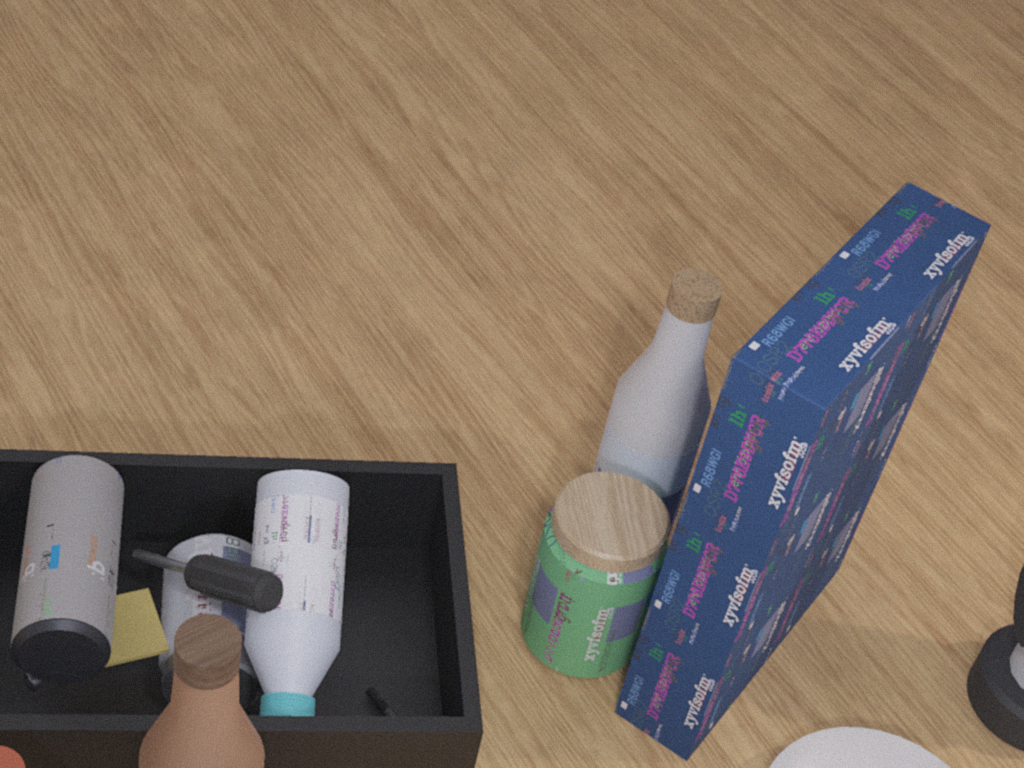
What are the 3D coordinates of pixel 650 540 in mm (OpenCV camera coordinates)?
(81, 91, 1018)

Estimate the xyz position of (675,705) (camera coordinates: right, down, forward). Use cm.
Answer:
(9.7, 19.0, 103.1)

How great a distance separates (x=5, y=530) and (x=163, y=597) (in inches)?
5.01

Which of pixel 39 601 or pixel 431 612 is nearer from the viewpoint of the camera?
pixel 39 601

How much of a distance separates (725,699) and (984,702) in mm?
174

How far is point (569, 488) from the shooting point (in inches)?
40.84

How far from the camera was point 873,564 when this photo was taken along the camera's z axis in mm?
1192

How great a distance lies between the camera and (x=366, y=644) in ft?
3.53

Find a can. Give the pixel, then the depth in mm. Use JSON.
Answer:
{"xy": [69, 570], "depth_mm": 953}

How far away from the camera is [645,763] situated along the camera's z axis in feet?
3.44

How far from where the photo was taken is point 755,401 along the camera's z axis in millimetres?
867

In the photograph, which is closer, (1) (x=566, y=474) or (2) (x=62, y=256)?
(1) (x=566, y=474)

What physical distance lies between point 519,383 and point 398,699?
0.30 metres

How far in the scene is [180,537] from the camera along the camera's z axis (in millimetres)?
1107

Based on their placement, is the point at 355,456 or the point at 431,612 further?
the point at 355,456

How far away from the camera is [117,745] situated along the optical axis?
932 millimetres

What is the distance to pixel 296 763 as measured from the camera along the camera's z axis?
96.1 centimetres

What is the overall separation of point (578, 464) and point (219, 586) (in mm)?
325

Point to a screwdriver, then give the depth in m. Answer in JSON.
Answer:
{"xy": [224, 580], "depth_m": 0.973}
